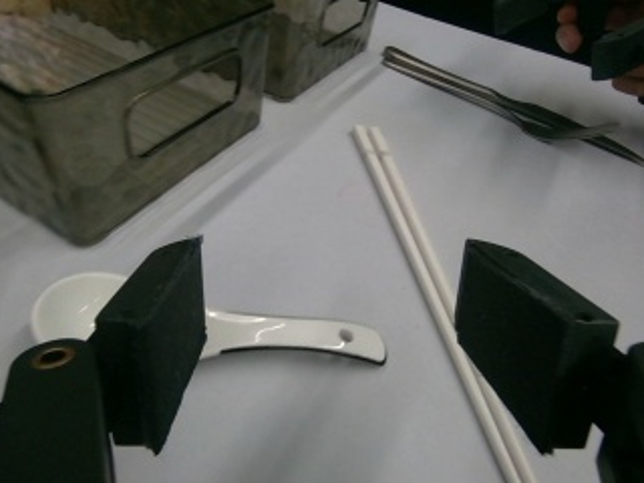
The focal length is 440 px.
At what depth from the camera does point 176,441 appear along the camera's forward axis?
0.150 metres

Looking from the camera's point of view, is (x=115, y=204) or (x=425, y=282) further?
(x=425, y=282)

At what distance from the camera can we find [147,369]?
67 mm

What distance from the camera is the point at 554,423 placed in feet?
0.243

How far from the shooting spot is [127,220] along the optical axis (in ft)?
0.702

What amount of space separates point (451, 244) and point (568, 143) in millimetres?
174

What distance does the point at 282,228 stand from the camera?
231 millimetres

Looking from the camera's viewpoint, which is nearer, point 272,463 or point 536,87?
point 272,463

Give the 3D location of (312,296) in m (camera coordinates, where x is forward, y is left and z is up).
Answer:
(0.204, 0.005, -0.026)

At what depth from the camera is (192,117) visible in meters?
0.227

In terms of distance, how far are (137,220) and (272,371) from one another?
105mm

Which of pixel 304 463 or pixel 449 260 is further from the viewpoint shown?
pixel 449 260

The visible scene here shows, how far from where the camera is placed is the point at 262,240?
22.2 cm

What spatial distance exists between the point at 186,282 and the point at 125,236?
14.2 centimetres

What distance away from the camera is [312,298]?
0.203 m

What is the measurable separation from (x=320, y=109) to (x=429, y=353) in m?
0.199

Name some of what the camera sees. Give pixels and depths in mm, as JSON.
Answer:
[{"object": "spoon", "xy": [270, 333], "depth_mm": 175}]

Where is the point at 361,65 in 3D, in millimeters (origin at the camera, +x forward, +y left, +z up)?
(385, -34, 154)
